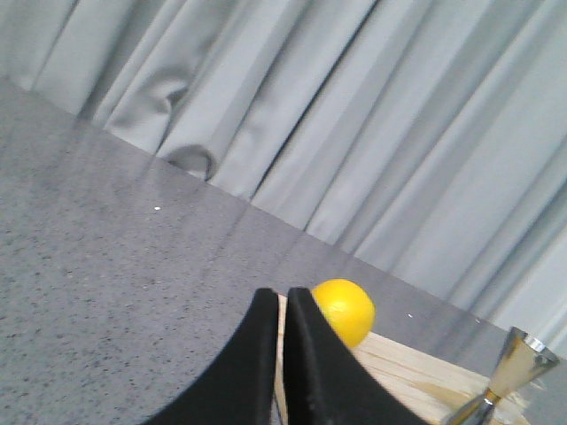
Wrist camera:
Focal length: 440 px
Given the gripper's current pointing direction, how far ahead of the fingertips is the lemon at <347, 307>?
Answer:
9 inches
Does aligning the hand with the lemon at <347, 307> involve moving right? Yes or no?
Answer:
yes
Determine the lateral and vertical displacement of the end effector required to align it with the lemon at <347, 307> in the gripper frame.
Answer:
right 2 inches, down 6 inches
